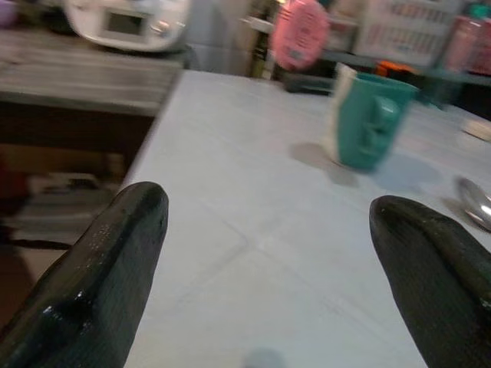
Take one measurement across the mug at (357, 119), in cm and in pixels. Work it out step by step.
True size ≈ 7.7 cm
Opposite edges: (329, 111), (396, 130)
Size in the image = √((396 − 329)² + (130 − 111)²) = 70 px
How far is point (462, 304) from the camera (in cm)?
6.1
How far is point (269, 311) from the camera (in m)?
0.17
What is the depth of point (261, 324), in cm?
16.3
